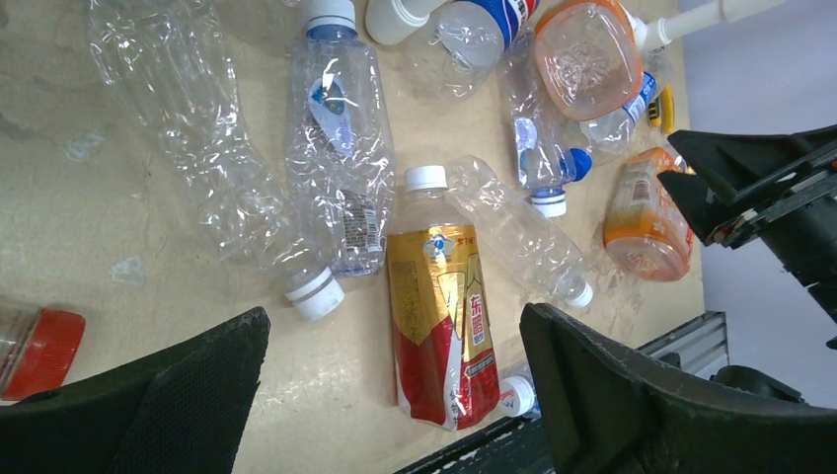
To drag a selection box from the center of the white cap near 422,177 to the center of the small red-labelled bottle near 41,331 in top-origin pixel coordinates, would the y displacement be positive or negative?
Answer: Positive
If a finger tracing straight across the picture must touch the white cap near 422,177 before the small red-labelled bottle near 41,331, does it start from the left or right?
Answer: Right
Is the sign of range_to(the small red-labelled bottle near 41,331) minus range_to(the white cap near 422,177) negative or positive?
Answer: Negative
Scanning the gripper right-to-left across the camera view, does it line up with the small red-labelled bottle near 41,331 after or before crossing where it is now?
Answer: After
Sorting objects by depth in ascending order, with depth measured from the camera, which comes first, the white cap near 422,177 or the small red-labelled bottle near 41,331?
Answer: The small red-labelled bottle
